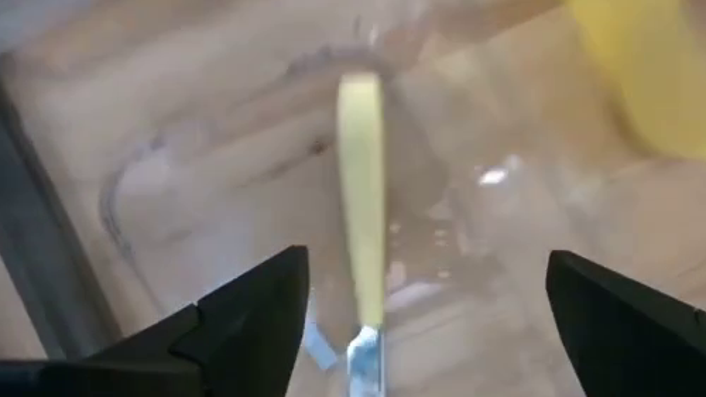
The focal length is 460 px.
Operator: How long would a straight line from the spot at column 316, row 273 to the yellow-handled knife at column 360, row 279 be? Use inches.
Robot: 0.8 inches
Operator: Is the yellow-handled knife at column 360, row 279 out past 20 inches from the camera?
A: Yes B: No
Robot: B
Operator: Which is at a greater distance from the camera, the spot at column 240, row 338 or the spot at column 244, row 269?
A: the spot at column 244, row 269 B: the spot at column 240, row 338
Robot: A
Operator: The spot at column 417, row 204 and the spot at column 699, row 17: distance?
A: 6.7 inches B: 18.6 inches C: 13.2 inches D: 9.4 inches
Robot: A
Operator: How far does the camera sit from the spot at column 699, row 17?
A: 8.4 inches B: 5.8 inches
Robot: A
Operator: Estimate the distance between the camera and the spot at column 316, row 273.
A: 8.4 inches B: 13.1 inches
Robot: A
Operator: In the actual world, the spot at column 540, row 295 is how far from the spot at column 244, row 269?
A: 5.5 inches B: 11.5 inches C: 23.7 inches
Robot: A
